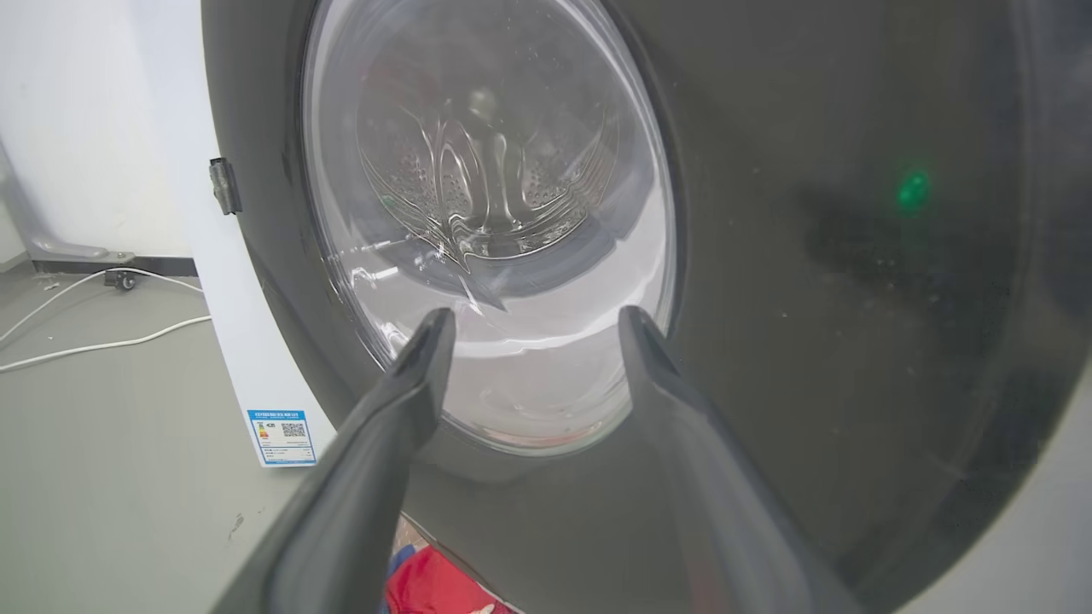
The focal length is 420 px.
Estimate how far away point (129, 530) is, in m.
0.518
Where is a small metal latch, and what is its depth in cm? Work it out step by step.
Location: (222, 173)
Edges: (217, 158), (231, 213)
Span in the image = sqrt((231 - 217)^2 + (213 - 158)^2) = 57 px
Physical span: about 4.7 cm
Depth = focal length * physical span / span in the image = 420 * 4.7 / 57 = 34.6 cm
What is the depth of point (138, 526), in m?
0.524
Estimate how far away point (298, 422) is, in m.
0.550
